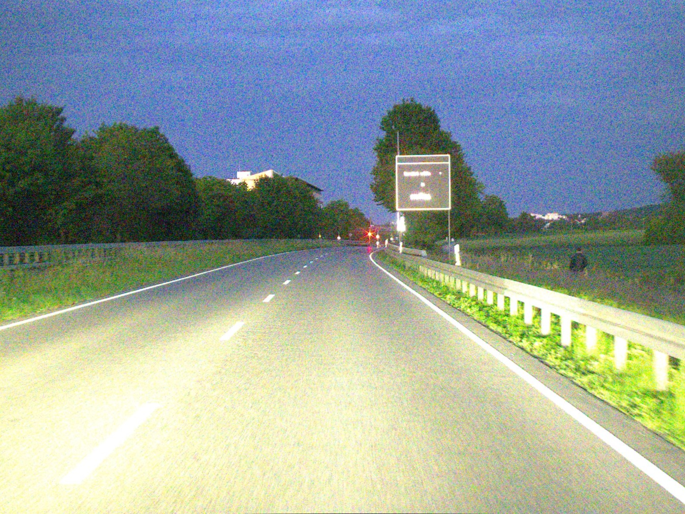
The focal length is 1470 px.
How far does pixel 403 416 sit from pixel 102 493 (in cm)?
409

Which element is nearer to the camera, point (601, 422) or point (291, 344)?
point (601, 422)

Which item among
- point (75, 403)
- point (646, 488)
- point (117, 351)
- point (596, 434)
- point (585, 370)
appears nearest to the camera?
point (646, 488)

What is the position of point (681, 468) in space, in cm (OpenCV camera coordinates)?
(222, 138, 958)

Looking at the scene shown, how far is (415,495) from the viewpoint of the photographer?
8.55 metres

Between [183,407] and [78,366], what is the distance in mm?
3953

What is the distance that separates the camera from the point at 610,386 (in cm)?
1496

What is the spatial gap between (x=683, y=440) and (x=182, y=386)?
5.36 m

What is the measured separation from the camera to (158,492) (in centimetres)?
859

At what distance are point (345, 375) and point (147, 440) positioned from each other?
5.18m

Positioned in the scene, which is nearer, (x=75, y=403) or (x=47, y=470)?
(x=47, y=470)

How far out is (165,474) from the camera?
9.30m

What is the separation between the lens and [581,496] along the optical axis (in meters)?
8.52

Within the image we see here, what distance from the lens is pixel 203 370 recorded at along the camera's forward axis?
628 inches

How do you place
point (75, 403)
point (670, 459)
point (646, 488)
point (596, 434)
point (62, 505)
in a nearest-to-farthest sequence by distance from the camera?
point (62, 505), point (646, 488), point (670, 459), point (596, 434), point (75, 403)

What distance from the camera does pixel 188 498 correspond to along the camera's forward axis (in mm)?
8517

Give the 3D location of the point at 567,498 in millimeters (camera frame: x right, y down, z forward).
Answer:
(1308, 1393, 8523)

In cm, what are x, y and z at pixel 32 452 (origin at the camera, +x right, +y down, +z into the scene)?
(-213, 134, 1013)

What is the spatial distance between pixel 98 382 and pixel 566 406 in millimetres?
4715

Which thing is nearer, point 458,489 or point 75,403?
point 458,489

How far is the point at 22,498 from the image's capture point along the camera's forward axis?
330 inches

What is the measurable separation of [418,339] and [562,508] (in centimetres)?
1245

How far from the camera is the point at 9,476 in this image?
361 inches
